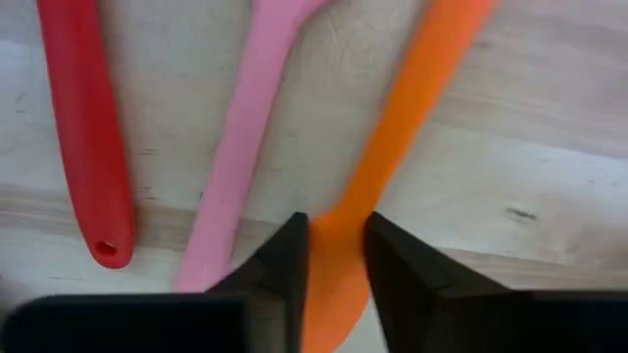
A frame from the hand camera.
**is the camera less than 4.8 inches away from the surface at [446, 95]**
Yes.

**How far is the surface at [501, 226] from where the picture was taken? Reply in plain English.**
4.0 inches.

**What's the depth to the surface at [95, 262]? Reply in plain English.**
I'd estimate 3.9 inches.

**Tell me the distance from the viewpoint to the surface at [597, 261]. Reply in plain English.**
I'd say 4.4 inches.

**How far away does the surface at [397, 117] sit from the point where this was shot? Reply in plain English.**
Close to 3.3 inches.

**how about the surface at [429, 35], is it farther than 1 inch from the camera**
Yes.

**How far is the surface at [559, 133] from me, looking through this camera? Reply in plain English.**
Approximately 3.5 inches.

